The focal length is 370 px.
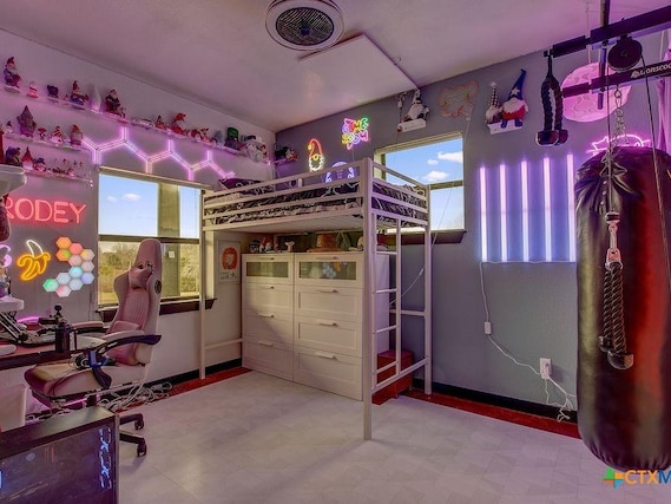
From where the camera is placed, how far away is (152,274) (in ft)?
7.71

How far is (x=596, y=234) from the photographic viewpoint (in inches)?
48.8

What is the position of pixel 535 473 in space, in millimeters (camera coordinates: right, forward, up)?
(1067, 1992, -1181)

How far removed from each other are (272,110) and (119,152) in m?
1.54

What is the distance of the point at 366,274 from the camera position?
2477 millimetres

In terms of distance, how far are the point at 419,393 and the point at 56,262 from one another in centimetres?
305

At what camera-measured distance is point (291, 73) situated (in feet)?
10.3

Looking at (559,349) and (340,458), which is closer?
(340,458)

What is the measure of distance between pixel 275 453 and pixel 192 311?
1.88 meters

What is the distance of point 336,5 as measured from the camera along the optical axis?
84.7 inches

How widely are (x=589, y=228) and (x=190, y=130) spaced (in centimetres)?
338

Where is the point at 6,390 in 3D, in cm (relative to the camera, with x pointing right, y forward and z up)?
(-172, 192, -72)

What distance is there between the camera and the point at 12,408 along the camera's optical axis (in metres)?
1.67

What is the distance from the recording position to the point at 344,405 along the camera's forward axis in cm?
295

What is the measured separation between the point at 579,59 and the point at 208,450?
11.8ft

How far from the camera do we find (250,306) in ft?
12.7

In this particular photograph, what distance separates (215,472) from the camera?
2006 mm

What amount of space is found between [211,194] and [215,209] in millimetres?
158

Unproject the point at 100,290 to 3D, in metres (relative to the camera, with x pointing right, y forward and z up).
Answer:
(-1.95, 3.07, -0.32)

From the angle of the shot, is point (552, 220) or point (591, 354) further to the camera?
point (552, 220)

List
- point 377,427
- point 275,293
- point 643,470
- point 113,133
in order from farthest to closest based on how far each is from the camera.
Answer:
point 275,293
point 113,133
point 377,427
point 643,470

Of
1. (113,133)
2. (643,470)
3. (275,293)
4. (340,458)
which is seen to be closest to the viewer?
(643,470)
